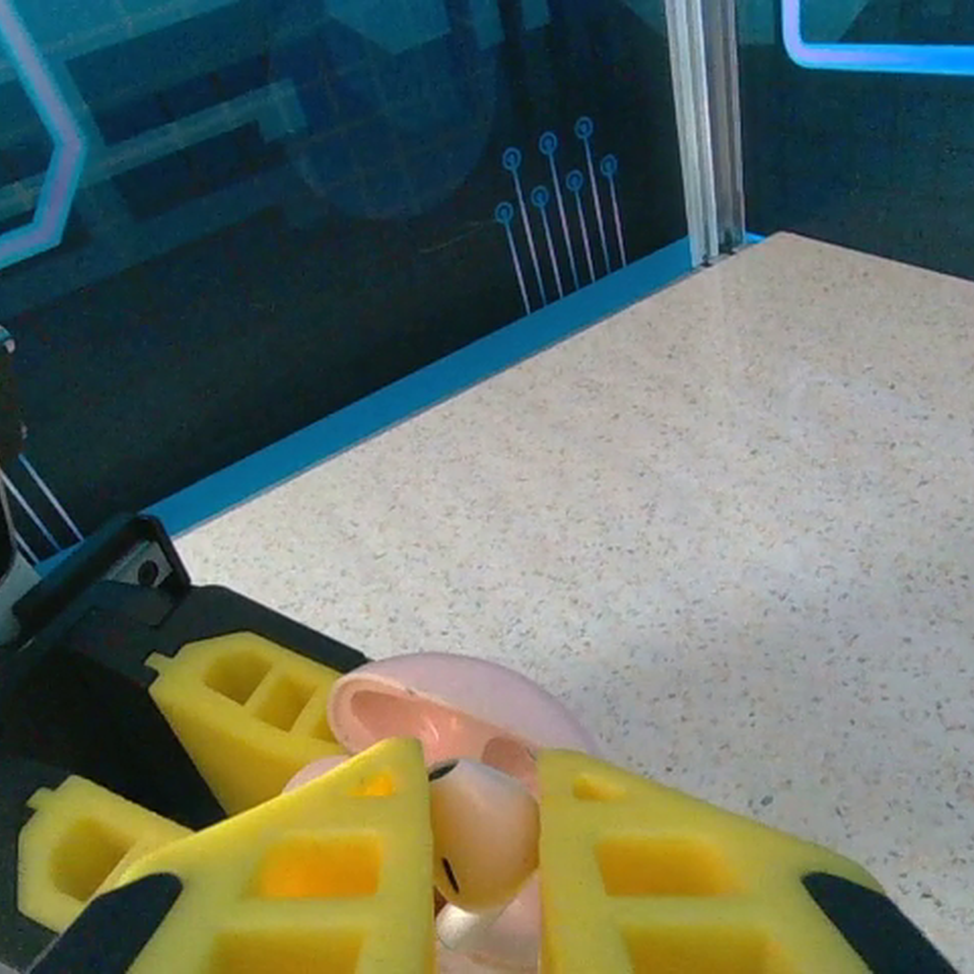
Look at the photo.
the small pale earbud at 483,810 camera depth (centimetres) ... 8
